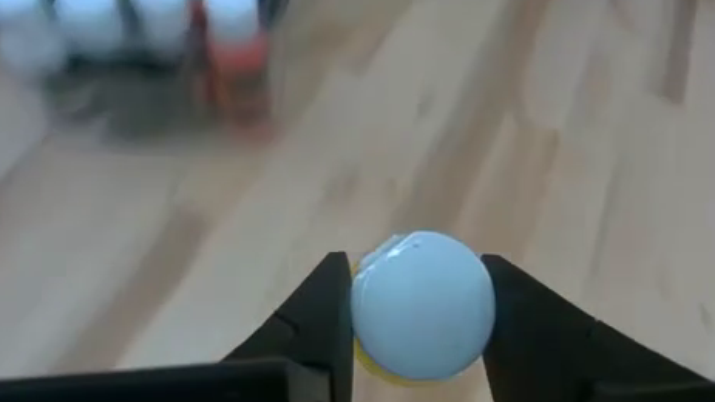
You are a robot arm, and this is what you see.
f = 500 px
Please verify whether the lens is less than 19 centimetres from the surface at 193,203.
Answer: No
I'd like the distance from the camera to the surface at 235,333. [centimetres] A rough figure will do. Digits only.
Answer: 28
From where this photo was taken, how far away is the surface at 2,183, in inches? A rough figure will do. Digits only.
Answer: 12
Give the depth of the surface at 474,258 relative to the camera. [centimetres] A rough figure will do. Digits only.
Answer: 9
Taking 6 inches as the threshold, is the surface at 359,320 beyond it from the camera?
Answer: No
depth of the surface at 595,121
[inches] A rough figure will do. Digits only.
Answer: 15
